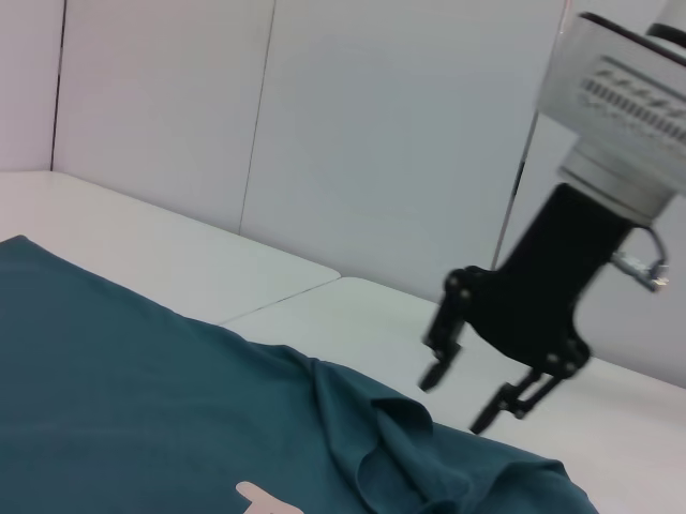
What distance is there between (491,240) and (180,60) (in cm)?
53.7

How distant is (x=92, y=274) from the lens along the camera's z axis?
27.24 inches

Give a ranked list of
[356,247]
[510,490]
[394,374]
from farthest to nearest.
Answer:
1. [356,247]
2. [394,374]
3. [510,490]

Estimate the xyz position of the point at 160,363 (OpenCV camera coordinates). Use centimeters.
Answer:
(-14.5, 8.5, 54.4)

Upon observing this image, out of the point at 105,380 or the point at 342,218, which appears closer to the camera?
the point at 105,380

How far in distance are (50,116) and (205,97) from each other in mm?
298

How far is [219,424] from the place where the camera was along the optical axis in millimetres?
473

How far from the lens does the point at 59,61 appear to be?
1.08 meters

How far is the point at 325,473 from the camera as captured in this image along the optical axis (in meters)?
0.44

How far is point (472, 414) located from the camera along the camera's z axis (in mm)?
575

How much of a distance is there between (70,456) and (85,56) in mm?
832

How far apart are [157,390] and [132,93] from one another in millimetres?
676

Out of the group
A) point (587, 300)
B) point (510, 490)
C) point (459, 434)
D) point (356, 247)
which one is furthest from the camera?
point (356, 247)

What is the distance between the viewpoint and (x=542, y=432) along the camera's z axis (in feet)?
1.88

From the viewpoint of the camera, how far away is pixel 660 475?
540 millimetres

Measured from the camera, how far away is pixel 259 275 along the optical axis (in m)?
0.83

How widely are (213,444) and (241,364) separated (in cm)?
12.7

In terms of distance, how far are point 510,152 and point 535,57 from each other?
114mm

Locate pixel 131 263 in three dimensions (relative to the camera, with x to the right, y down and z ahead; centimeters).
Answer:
(-24.0, 0.3, 76.9)

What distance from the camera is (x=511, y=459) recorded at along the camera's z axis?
0.49m

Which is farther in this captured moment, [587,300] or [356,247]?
[356,247]

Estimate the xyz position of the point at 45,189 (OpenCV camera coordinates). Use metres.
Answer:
(-0.444, -0.111, 1.009)
